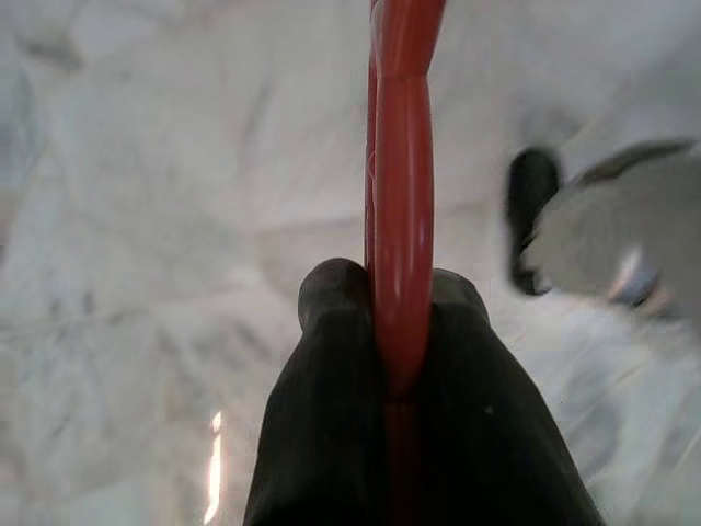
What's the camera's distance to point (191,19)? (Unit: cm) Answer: 62.5
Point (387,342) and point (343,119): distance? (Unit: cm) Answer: 58.4
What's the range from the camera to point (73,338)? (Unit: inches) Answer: 32.0
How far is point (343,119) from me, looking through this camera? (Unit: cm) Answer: 61.1
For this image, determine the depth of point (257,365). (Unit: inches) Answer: 28.8
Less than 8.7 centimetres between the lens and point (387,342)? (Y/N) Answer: Y.
